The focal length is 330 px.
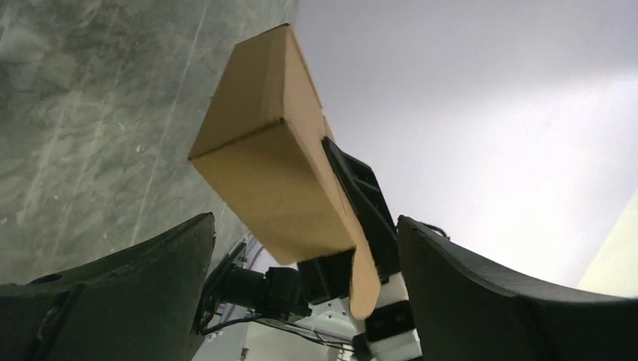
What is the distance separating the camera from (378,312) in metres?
0.271

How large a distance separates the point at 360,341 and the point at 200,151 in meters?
0.198

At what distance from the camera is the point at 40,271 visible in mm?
187

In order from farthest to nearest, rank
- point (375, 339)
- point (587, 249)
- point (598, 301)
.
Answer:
point (587, 249) > point (375, 339) > point (598, 301)

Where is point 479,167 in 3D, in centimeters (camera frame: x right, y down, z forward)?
(37.3, -3.5, 74.7)

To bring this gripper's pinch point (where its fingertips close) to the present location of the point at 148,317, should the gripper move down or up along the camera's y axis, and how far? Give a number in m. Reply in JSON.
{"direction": "down", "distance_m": 0.021}

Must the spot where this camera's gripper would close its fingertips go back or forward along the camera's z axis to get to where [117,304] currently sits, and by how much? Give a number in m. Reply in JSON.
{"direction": "back", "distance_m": 0.072}

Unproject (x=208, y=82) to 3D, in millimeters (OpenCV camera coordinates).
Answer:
(-116, -105, 339)

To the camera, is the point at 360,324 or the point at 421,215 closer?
the point at 360,324

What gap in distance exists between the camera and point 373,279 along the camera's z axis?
214 mm

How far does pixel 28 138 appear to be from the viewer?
0.528 ft

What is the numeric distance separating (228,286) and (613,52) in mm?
880

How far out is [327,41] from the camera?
0.720 metres

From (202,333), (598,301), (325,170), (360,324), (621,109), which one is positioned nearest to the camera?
(598,301)

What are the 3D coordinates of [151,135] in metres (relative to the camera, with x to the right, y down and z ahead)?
(-0.135, -0.038, 0.263)

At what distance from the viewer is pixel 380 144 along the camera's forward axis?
761mm

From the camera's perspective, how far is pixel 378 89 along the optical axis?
732 mm

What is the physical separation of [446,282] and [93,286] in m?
0.089

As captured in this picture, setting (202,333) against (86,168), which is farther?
(202,333)

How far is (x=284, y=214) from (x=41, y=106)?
136mm

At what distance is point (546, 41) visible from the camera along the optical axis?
671mm

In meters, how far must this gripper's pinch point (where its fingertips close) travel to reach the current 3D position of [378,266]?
0.134

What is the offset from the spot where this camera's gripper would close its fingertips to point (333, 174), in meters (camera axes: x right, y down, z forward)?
(0.017, -0.023, 0.077)

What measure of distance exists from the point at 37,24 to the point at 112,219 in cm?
13.6

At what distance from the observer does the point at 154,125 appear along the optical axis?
0.264 meters

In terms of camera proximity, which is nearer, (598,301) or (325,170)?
(598,301)

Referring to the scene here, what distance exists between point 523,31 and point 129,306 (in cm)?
83.5
